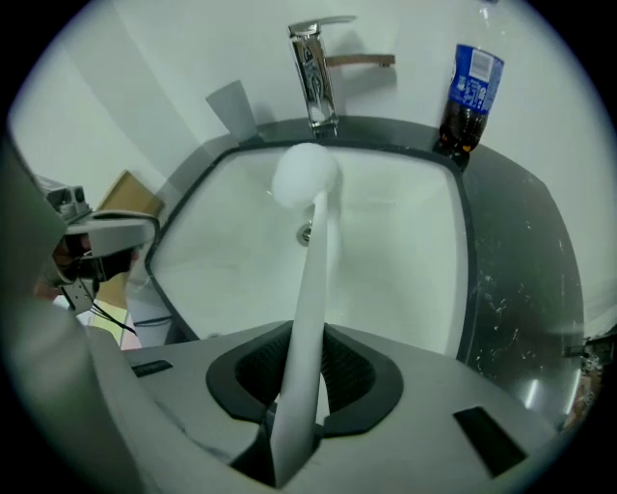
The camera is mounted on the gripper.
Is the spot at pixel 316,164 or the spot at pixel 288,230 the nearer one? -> spot at pixel 316,164
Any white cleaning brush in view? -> yes
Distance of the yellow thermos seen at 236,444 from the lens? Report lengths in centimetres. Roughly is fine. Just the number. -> not in view
